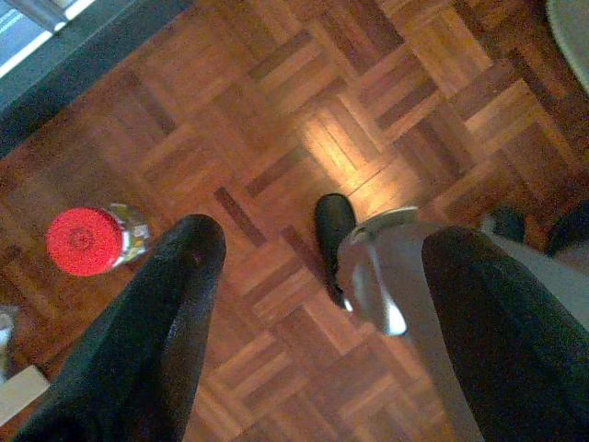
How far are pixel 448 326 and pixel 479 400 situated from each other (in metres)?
0.019

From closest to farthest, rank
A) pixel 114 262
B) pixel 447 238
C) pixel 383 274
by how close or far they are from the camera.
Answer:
1. pixel 447 238
2. pixel 383 274
3. pixel 114 262

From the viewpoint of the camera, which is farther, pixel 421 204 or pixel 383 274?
pixel 421 204

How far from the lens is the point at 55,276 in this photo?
2.125 feet

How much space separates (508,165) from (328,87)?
347 millimetres

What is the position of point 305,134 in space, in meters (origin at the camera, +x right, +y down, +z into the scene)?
(0.013, -0.146, 0.646)

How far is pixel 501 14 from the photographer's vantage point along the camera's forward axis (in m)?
0.632

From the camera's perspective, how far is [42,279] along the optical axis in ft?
2.127

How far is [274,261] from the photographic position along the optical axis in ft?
2.187

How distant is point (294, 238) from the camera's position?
2.176 ft

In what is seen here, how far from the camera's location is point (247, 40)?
2.048 feet

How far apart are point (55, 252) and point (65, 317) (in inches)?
7.71

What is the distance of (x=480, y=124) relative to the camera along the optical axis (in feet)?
2.145

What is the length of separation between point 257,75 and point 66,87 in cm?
30.0

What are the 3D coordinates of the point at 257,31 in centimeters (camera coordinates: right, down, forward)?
(-6.8, -31.5, 62.5)

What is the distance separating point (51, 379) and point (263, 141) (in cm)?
56.8

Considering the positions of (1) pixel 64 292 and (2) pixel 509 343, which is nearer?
(2) pixel 509 343

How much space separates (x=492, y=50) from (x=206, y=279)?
28.59 inches

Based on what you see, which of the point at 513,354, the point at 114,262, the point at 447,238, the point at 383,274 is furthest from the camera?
the point at 114,262

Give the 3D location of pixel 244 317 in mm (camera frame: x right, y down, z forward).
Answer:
(-96, 175, 675)

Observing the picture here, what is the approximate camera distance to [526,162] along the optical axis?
0.661 meters

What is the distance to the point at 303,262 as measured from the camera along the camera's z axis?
668mm
